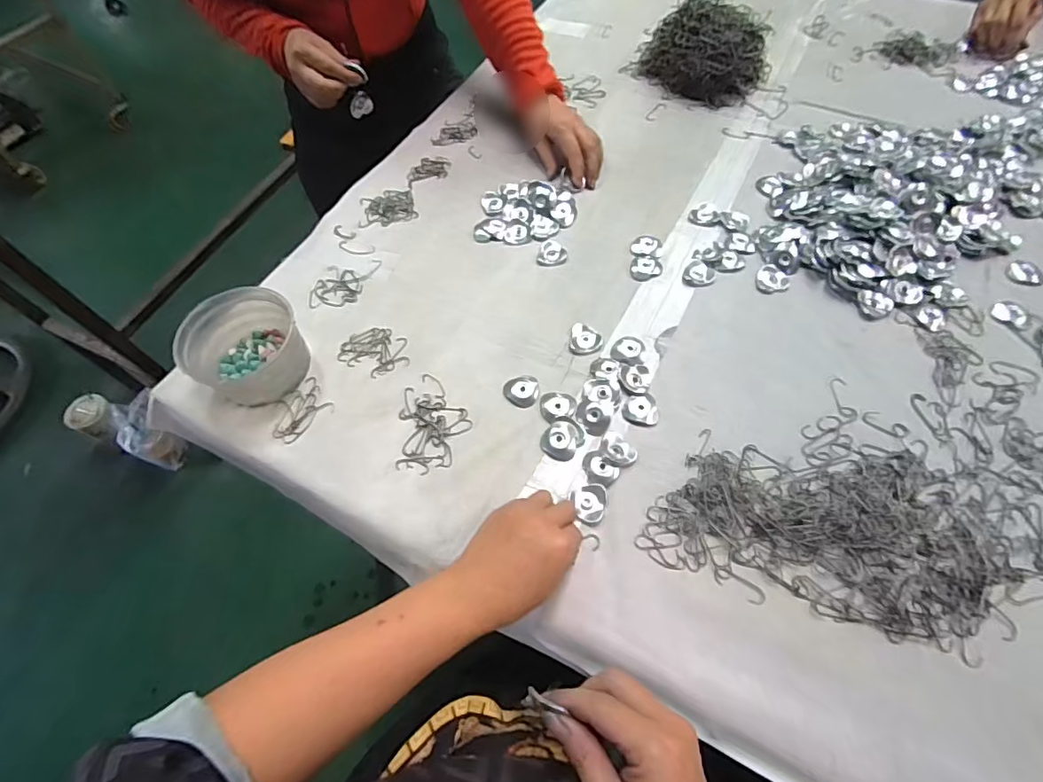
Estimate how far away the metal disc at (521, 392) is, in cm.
52.6
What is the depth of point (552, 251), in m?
0.611
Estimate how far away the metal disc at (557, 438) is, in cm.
49.6
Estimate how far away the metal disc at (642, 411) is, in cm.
51.2
